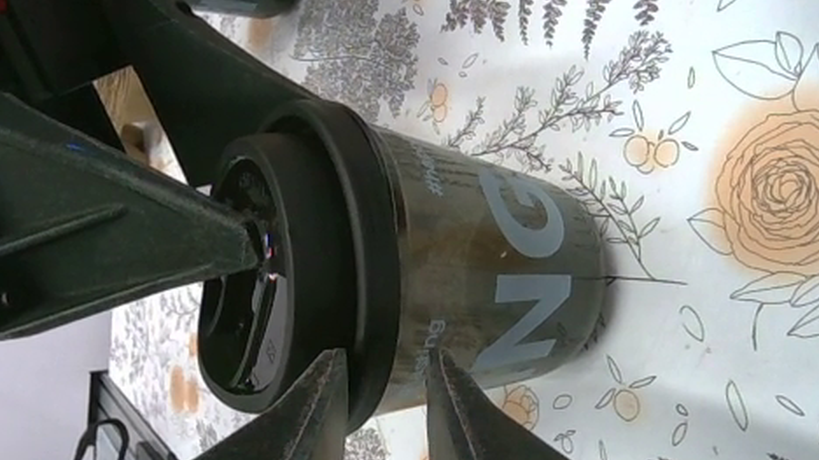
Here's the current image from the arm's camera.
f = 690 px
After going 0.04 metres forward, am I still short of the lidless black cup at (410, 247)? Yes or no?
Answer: no
